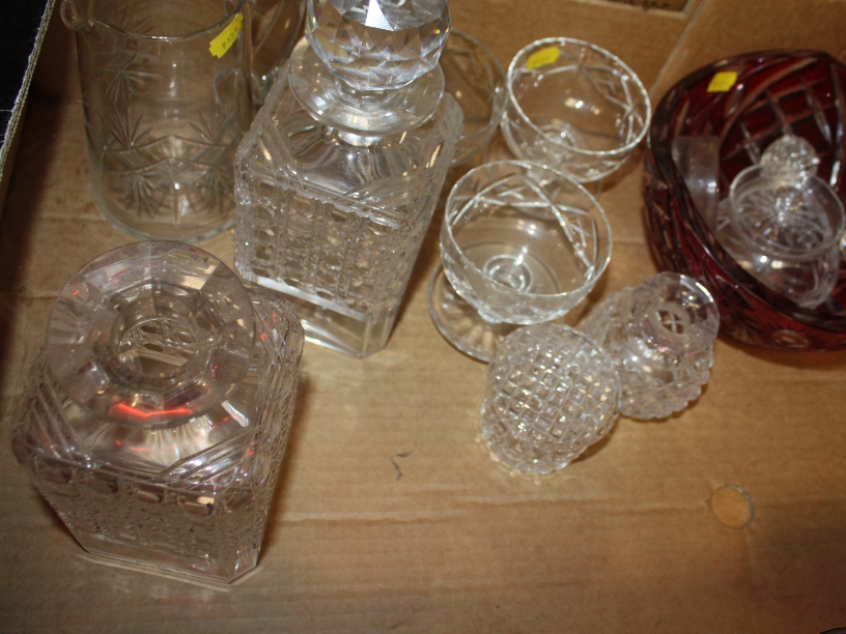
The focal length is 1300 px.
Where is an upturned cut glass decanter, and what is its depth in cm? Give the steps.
Pixel: (164, 409)
Edge pixels: (161, 568), (164, 241)
Apparent span = √((164 − 161)² + (568 − 241)²) = 327 px
True span ≈ 13.2 cm
Depth = focal length × true span ÷ apparent span = 1300 × 13.2 ÷ 327 = 52.5 cm
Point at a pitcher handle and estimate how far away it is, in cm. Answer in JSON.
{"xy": [274, 20], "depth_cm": 65.4}
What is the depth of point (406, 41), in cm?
54.9
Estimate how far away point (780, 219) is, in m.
0.753
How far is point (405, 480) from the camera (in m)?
0.644
